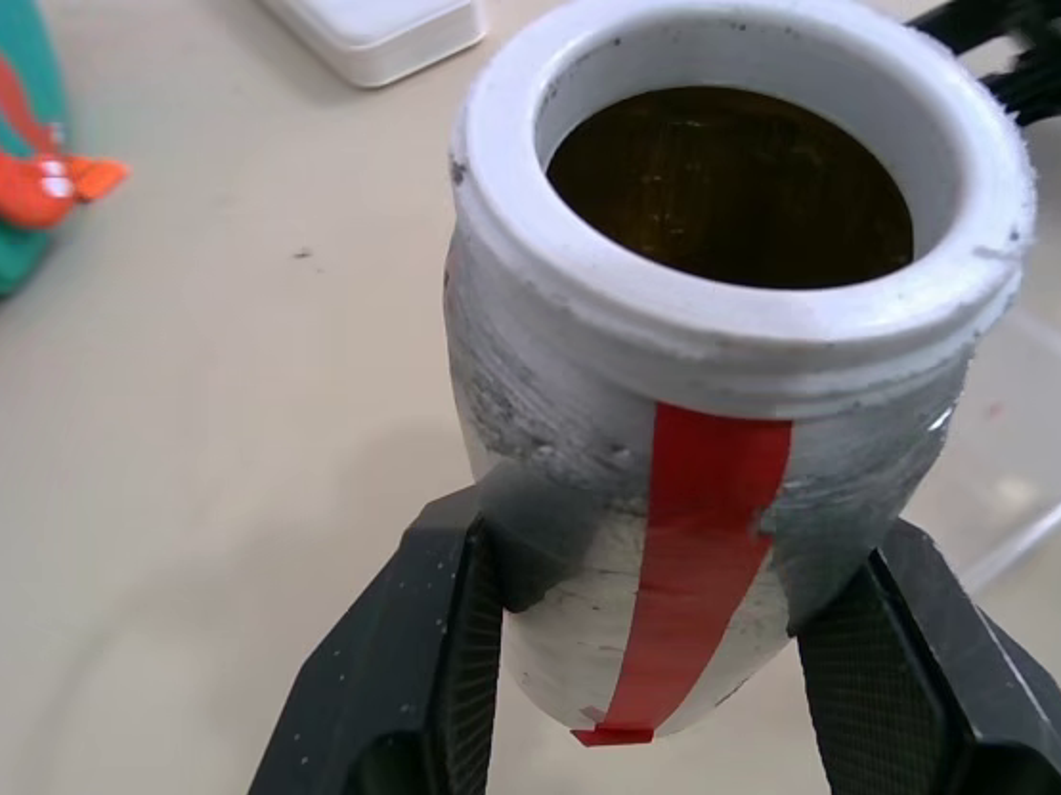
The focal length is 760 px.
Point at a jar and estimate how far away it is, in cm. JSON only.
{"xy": [748, 218], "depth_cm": 7.5}
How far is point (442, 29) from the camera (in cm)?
37.7
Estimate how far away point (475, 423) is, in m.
0.066
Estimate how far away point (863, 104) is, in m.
0.063
